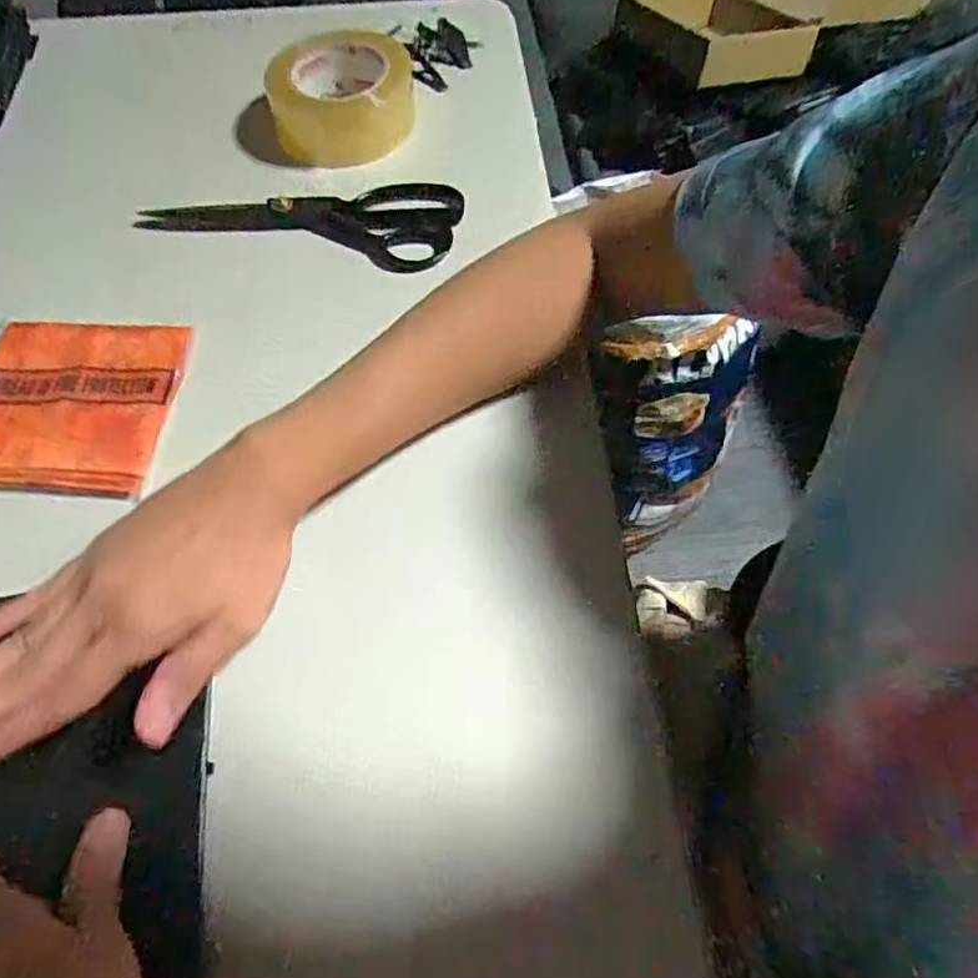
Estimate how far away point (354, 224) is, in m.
0.527
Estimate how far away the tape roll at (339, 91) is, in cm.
58.1
